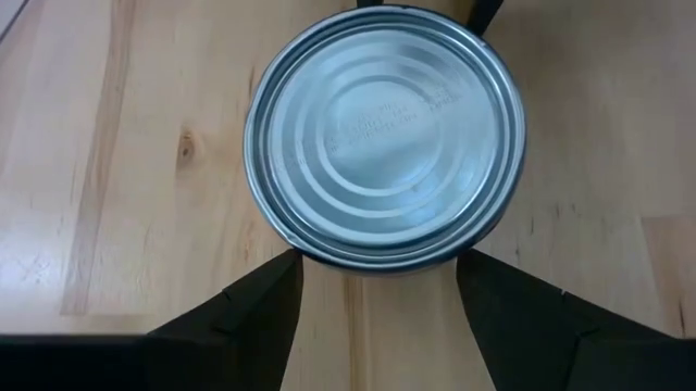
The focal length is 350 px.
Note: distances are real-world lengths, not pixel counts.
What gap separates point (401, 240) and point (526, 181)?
0.065m

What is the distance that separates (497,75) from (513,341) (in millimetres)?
71

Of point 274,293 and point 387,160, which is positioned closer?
point 274,293

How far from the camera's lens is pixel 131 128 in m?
0.161

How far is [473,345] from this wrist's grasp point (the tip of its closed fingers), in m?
0.044

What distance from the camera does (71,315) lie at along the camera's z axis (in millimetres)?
140

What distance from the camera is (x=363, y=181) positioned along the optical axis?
0.330 feet

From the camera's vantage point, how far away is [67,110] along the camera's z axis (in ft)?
0.553

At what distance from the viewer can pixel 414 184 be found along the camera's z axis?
0.098m

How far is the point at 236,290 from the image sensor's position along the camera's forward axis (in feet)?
0.246

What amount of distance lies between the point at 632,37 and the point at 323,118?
0.131m

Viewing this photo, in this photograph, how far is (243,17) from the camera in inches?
6.66

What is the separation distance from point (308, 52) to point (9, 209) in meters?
0.157

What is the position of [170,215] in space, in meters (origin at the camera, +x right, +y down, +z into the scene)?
(-0.075, 0.007, 0.146)

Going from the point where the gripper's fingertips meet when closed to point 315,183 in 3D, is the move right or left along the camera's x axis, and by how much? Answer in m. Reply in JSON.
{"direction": "left", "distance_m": 0.020}

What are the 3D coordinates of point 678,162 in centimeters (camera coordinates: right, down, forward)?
(11.6, -1.3, 12.4)

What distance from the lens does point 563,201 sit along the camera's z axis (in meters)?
0.126

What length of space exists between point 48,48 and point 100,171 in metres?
0.083

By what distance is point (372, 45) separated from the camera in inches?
4.27

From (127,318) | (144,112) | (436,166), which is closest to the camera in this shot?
(436,166)

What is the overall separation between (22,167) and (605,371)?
0.225m

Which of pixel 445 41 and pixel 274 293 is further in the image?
pixel 445 41

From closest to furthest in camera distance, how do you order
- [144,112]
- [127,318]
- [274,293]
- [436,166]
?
[274,293] → [436,166] → [127,318] → [144,112]

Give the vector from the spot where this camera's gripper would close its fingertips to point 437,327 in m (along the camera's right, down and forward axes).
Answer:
(0.020, 0.025, 0.011)

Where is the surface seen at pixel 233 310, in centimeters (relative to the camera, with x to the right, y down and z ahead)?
(-2.2, 2.1, 6.6)

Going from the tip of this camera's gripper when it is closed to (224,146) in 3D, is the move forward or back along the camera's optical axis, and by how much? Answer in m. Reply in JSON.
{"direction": "forward", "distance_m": 0.042}

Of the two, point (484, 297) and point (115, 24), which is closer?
point (484, 297)
